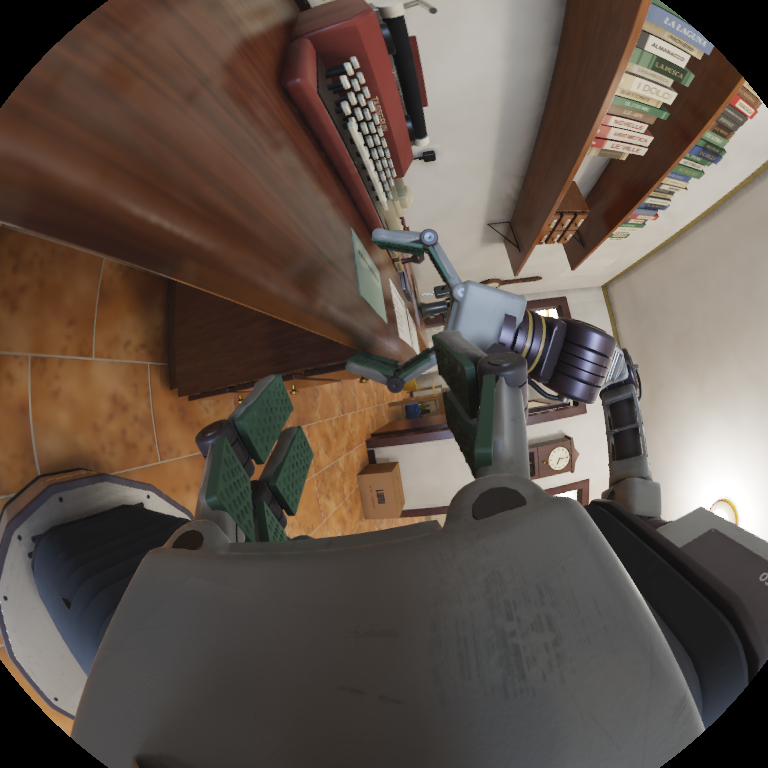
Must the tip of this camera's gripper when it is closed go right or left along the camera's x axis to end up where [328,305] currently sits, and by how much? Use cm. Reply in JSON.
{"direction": "left", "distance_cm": 2.8}

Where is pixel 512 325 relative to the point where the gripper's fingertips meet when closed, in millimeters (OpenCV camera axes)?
(118, -64, 96)

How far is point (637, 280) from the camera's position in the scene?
5.367ft

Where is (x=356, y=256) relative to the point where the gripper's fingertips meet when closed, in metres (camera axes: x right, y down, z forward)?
(-0.020, -0.143, 0.140)

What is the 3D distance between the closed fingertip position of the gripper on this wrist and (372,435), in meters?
2.78

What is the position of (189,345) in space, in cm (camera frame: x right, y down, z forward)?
(-57.6, -11.4, 70.3)

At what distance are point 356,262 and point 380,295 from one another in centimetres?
10.4

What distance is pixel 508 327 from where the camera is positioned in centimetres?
22.5

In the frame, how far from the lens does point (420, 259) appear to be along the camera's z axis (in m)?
0.59

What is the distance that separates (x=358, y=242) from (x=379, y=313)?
9.0 centimetres

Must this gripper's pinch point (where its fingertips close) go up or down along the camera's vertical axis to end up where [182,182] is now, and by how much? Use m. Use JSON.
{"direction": "up", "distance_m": 0.078}

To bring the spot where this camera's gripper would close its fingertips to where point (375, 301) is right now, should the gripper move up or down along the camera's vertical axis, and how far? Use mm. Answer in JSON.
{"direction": "up", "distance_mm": 111}

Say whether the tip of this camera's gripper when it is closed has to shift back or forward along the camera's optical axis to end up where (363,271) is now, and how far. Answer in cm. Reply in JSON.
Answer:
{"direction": "forward", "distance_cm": 16.0}

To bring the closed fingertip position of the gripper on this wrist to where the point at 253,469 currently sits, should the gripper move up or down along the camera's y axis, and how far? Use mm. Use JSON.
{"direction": "down", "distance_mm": 18}

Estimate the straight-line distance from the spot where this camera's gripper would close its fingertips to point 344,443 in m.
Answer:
2.10

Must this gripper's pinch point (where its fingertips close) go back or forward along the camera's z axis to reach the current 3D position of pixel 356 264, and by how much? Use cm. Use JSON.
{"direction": "forward", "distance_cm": 13.5}

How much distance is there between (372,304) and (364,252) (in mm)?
67

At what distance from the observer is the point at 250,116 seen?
0.09m

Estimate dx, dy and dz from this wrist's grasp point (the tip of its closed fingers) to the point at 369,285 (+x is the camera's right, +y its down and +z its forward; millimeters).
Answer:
(-8, -124, 179)

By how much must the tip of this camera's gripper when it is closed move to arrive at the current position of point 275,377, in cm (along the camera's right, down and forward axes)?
(-4.4, -1.7, 0.0)
